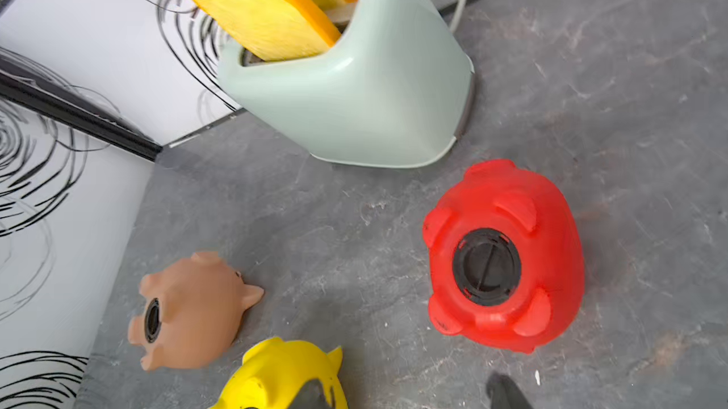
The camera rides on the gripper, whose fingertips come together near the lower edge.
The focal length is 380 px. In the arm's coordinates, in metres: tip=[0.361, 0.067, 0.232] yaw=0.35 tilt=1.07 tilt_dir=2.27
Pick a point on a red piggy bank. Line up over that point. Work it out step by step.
Red piggy bank: at (551, 216)
Going straight down, the gripper lands at: (579, 404)
Error right in the image ≈ 0.017 m, after correcting for the viewing angle (in raw pixels, the point is left of the landing spot)
Error up in the image ≈ 0.094 m
Image right, in the arm's axes = (cos(yaw), sin(yaw)) = (cos(0.35), sin(0.35)) = (0.939, 0.343)
Image up, in the arm's axes = (-sin(yaw), cos(yaw)) = (-0.343, 0.939)
Move = error right × image right + error up × image up = 0.017 × (0.939, 0.343) + 0.094 × (-0.343, 0.939) = (-0.016, 0.094) m
New position = tip + move = (0.361, 0.067) + (-0.016, 0.094) = (0.345, 0.161) m
Distance to move = √((-0.016)² + 0.094²) = 0.095 m
Lined up to begin with (within 0.02 m)? 0.095 ≥ 0.02, so no
